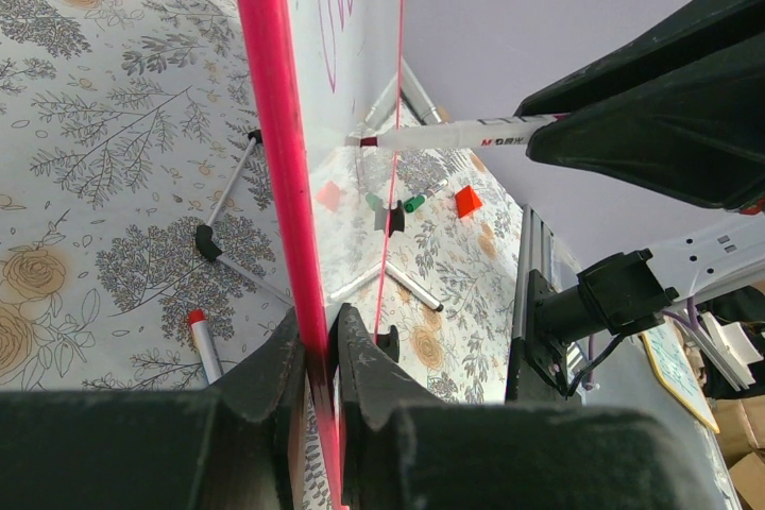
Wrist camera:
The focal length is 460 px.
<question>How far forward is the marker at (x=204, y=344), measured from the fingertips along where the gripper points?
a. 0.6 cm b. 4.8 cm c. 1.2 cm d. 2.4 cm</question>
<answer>b</answer>
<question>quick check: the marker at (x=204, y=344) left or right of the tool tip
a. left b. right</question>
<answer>a</answer>
